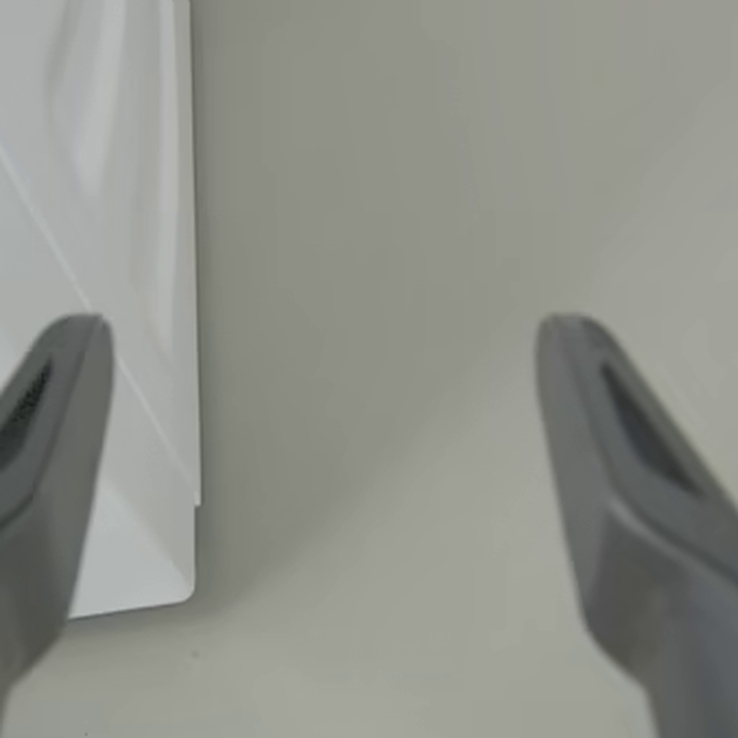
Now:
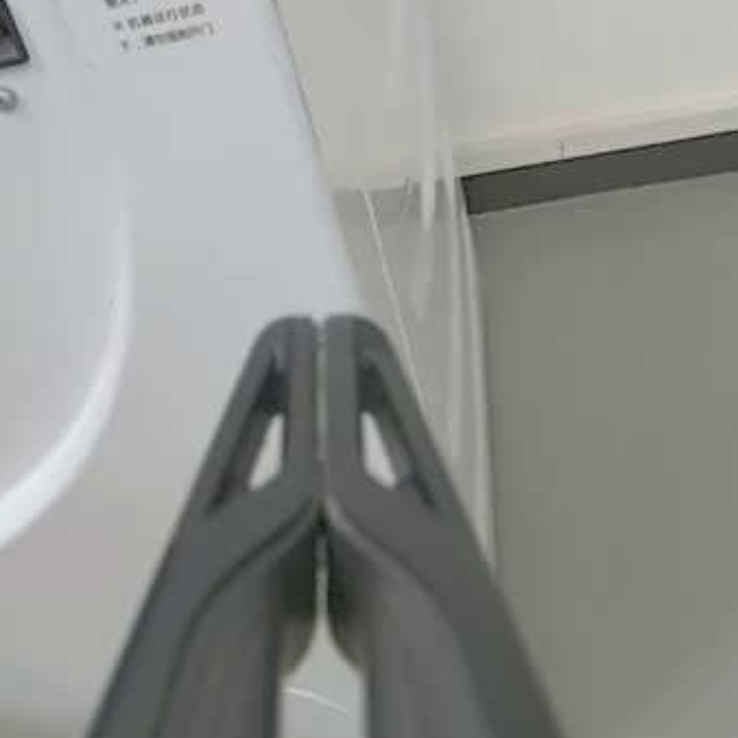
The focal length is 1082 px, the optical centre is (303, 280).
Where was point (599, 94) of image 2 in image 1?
out of view
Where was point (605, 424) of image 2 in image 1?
[331, 137]
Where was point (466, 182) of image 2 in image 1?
out of view
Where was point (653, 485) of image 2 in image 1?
[385, 208]
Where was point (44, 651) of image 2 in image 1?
out of view
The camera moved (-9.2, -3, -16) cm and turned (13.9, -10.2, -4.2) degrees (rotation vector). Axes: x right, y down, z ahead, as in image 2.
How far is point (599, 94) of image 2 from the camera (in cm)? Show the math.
Same point in image 1: out of view, so can't triangulate
Depth ≈ 99.5 cm
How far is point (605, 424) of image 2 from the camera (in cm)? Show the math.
Same point in image 1: (331, 137)
Lens distortion: small
Without the rotation = (331, 137) rotated by (-13.9, 10.2, 4.2) degrees = (528, 411)
Disparity in x = 528 - 605 = -77 px
Pixels from centre = 528 - 303 = 225 px
Depth = (focal length * move right - pixels from centre * move ahead) / disparity = (1082 * (-9.2) - 225 * (-16)) / (-77) = (-9954.4 - (-3600)) / (-77) = -6354.4 / (-77) = 82.5 cm
